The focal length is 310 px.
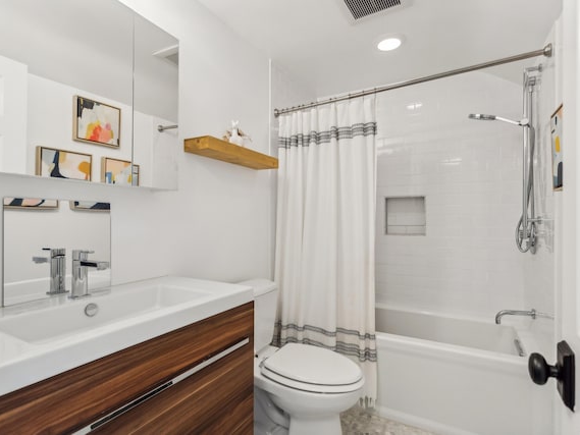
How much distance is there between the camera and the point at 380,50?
2.09 m

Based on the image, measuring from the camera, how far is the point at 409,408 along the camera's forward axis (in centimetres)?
185

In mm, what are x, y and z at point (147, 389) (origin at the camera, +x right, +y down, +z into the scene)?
(-406, 490, 874)

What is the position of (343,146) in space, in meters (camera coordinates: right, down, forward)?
(0.35, -0.47, 2.01)

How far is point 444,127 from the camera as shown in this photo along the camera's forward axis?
8.28 ft

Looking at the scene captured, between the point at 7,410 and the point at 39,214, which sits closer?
the point at 7,410

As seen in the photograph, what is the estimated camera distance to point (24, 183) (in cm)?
107

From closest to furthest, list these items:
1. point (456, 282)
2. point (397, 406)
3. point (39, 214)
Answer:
1. point (39, 214)
2. point (397, 406)
3. point (456, 282)

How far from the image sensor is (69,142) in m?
1.15

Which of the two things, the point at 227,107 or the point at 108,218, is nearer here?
the point at 108,218

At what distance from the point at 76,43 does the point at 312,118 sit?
4.48ft

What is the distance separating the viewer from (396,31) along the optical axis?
1872mm

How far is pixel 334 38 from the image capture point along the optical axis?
1.98 metres

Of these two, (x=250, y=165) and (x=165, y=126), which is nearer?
(x=165, y=126)

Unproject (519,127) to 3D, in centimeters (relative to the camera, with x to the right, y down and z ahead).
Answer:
(170, -66, 227)

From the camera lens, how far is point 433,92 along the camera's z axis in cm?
256

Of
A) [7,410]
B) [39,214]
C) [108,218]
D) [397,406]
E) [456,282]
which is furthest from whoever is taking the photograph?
[456,282]

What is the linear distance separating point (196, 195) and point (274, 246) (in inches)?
32.5

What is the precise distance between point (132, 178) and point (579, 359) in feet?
4.88

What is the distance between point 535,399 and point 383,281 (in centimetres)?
131

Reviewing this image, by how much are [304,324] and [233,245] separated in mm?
732

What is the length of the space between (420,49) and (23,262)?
7.93ft

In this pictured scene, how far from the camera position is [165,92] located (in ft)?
4.89
